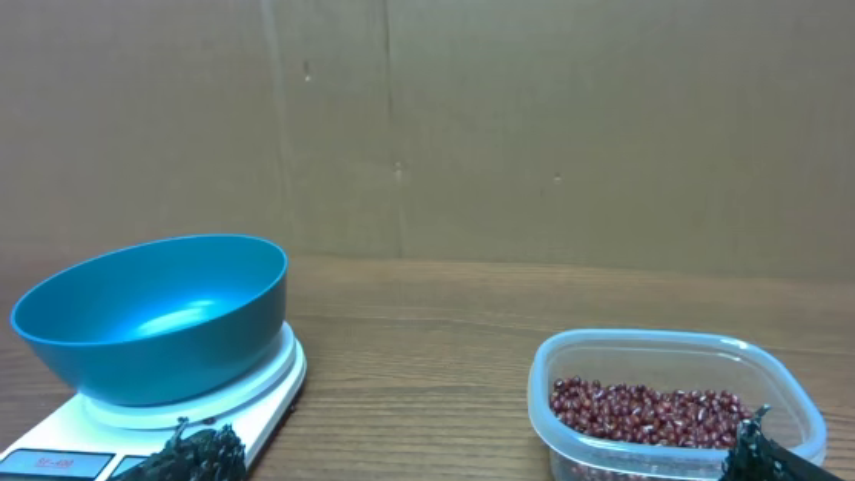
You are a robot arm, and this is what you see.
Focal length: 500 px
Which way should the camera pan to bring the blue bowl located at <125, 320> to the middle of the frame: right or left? left
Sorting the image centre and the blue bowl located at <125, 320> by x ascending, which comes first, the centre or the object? the object
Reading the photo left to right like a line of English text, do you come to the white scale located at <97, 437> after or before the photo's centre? before
